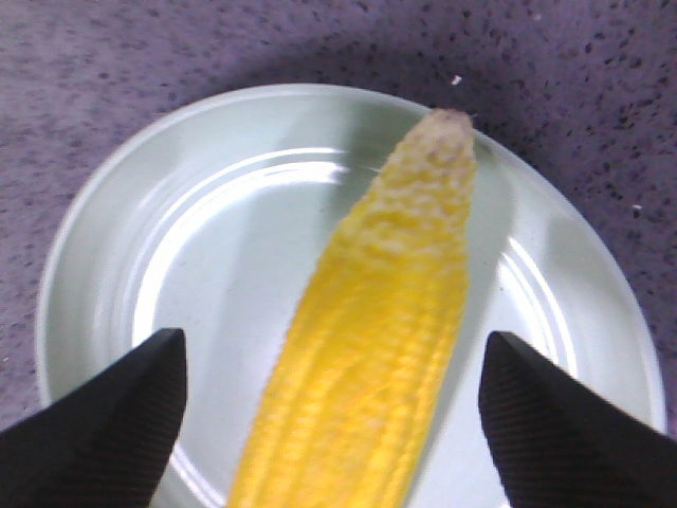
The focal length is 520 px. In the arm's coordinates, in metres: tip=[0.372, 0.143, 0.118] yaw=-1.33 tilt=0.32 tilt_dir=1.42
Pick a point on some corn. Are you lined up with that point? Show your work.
Corn: pixel (380, 328)
Going straight down, the gripper lands at: (341, 363)
Offset right in the image ≈ 0.008 m
Offset up in the image ≈ 0.008 m
Image right, in the arm's axes = (cos(yaw), sin(yaw)) = (cos(-1.33), sin(-1.33)) = (0.238, -0.971)
Image up, in the arm's axes = (-sin(yaw), cos(yaw)) = (0.971, 0.238)
Move = offset right × image right + offset up × image up = 0.008 × (0.238, -0.971) + 0.008 × (0.971, 0.238) = (0.010, -0.006) m
Target = tip + move = (0.372, 0.143) + (0.010, -0.006) = (0.382, 0.137) m
Distance to move = √(0.010² + (-0.006)²) = 0.012 m
Lined up (within 0.02 m)? 0.012 < 0.02, so yes
